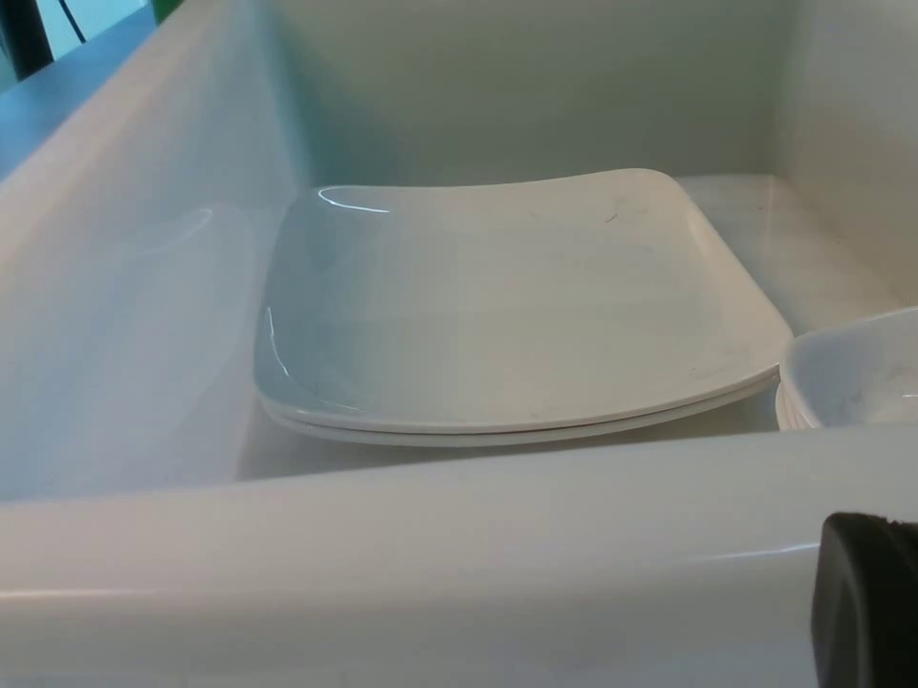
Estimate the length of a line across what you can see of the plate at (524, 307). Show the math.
Real size ≈ 23.3 cm
Edges: (260, 318), (759, 290)
Size in the image = √((759 − 260)² + (318 − 290)²) = 500 px
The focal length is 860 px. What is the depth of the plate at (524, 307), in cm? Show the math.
Distance from the camera = focal length × real size / size in the image = 860 × 23.3 / 500 = 40.1 cm
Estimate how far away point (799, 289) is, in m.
0.475
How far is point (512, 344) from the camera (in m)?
0.403
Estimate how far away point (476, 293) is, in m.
0.440
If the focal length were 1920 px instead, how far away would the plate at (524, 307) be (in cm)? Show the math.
Distance from the camera = focal length × real size / size in the image = 1920 × 23.3 / 500 = 89.5 cm
